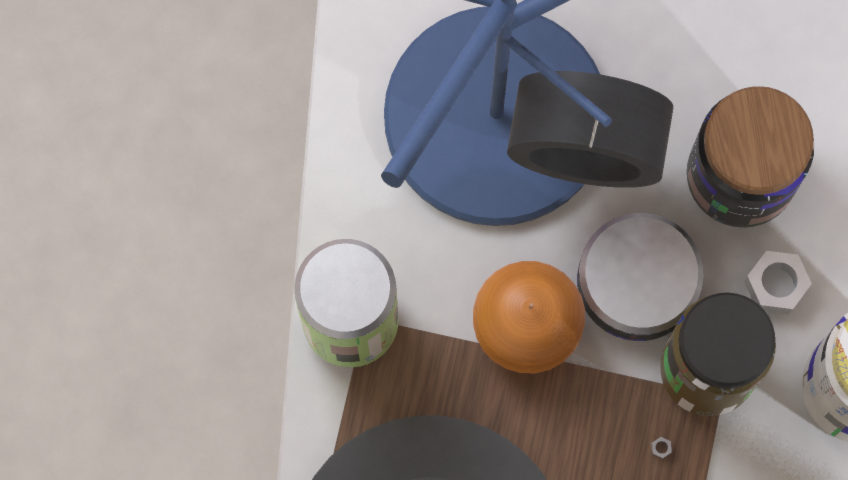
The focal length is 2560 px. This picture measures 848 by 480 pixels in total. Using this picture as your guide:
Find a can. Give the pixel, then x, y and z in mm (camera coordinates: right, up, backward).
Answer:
(639, 276), at (147, -25, -1749)

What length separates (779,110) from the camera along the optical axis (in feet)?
5.576

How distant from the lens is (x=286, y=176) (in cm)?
246.7

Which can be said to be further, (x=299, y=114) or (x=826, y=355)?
(x=299, y=114)

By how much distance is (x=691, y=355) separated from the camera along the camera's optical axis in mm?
1645

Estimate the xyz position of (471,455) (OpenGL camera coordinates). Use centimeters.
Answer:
(3.2, -14.6, -174.3)

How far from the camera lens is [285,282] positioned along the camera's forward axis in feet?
8.023

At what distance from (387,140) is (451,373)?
17.0 centimetres

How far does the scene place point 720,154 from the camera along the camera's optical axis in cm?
169.3

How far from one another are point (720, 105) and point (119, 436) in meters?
0.905

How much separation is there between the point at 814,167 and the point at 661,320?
165 millimetres

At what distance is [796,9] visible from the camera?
182.5 centimetres

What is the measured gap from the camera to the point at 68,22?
8.203ft

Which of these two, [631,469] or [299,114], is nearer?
[631,469]

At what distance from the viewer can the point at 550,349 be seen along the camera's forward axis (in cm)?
171.1

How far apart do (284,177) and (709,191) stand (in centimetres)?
80.2

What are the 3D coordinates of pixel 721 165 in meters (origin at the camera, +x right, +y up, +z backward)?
(0.196, 0.049, -1.692)

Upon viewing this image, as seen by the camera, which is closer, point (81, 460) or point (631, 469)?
point (631, 469)
